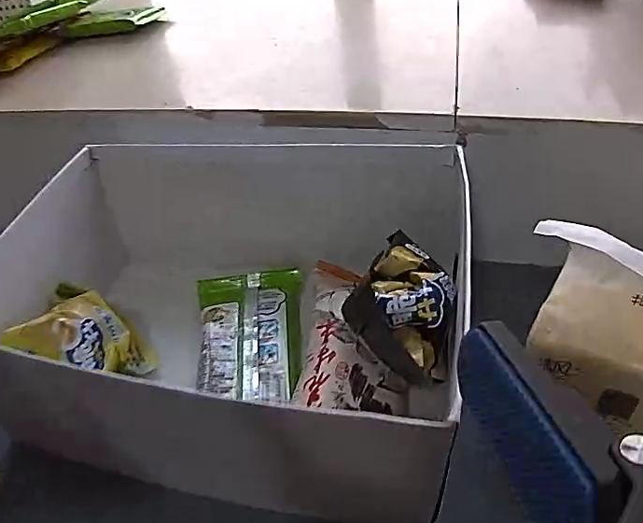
**Question:** Compare pixel <566, 333> with pixel <253, 338>: which one is closer to the camera?
**Answer:** pixel <566, 333>

**Question:** When you look at this photo, can you tell me which of the two, pixel <66, 55> or pixel <178, 95>, is positioned farther away from the camera that took it?
**Answer:** pixel <66, 55>

**Question:** Which is the more faraway one, pixel <223, 457> or pixel <210, 354>?
**Answer:** pixel <210, 354>

**Question:** Based on this photo, what's the distance between pixel <223, 457> and pixel <253, 338>? (Unit: millimeters) No need to be exact. Say it as you would aloud.
**Answer:** one hundred thirty-four millimetres

**Question:** distance from camera to pixel <580, 176>? (Unit: millimeters) No need to be exact. Say it as you would aloud.
**Answer:** three hundred eighty millimetres

**Question:** How far is pixel <210, 354> to pixel <580, 176>? (Unit: millimeters) No need to be exact. Say it as you would aloud.
**Answer:** two hundred ninety-one millimetres

